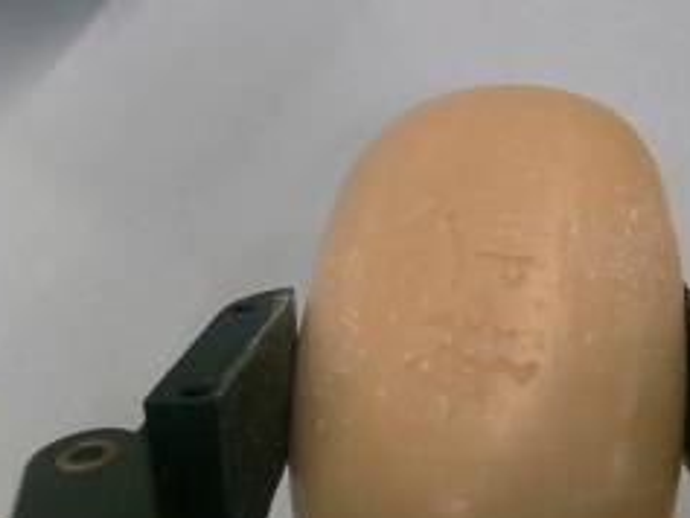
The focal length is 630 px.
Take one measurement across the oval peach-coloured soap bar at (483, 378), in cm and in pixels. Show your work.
Actual size: about 5.5 cm
Edge pixels: (298, 378), (682, 378)
Size in the image = 682 - 298 = 384 px
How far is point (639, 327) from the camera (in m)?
0.086
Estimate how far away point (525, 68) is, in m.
0.175
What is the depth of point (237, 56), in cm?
17.7
